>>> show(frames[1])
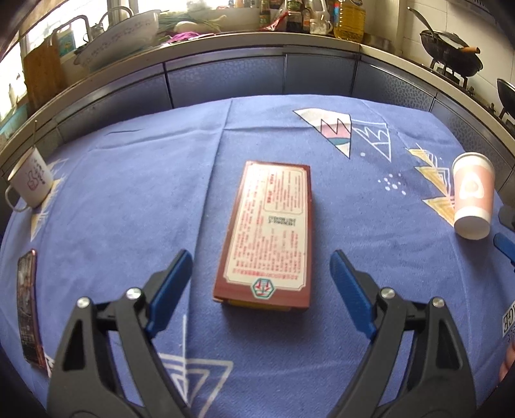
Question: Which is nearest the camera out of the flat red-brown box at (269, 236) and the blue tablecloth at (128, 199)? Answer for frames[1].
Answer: The flat red-brown box

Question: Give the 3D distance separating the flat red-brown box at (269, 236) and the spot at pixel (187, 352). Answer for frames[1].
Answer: Roughly 0.102 meters

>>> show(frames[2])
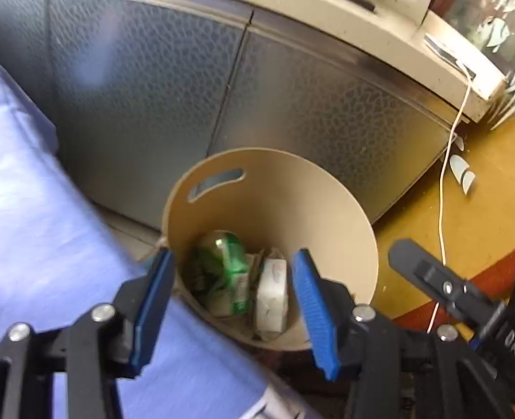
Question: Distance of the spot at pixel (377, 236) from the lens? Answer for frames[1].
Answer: Roughly 0.153 meters

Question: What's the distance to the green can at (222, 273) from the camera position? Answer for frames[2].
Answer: Roughly 0.345 meters

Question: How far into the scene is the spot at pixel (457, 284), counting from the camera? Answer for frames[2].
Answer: Roughly 0.133 meters

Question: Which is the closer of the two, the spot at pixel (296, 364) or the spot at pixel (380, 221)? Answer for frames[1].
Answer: The spot at pixel (296, 364)

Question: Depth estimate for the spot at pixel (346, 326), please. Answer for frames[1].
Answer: Roughly 0.111 meters

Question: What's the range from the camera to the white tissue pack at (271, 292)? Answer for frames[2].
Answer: Roughly 0.342 meters

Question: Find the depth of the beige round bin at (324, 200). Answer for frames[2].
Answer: Roughly 0.346 meters

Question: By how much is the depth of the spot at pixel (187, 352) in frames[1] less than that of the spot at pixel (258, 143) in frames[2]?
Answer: 0.401 meters

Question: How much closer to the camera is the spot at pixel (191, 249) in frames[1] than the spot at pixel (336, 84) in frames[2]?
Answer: 0.239 meters

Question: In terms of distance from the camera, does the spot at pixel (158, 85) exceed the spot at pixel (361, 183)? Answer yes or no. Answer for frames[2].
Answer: No

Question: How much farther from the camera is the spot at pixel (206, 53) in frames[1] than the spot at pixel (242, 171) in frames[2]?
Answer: 0.082 meters

